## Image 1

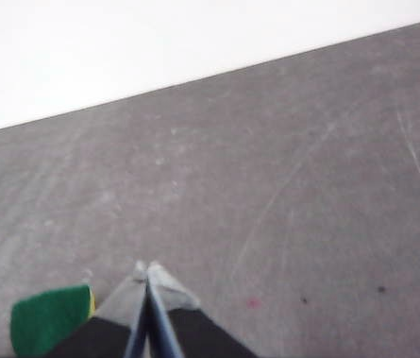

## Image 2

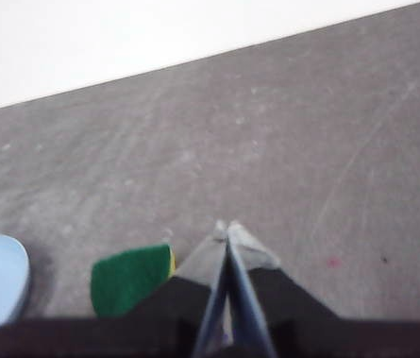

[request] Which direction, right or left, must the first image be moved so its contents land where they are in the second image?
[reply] Right.
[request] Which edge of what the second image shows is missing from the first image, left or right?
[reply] Left.
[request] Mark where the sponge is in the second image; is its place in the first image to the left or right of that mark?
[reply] Left.
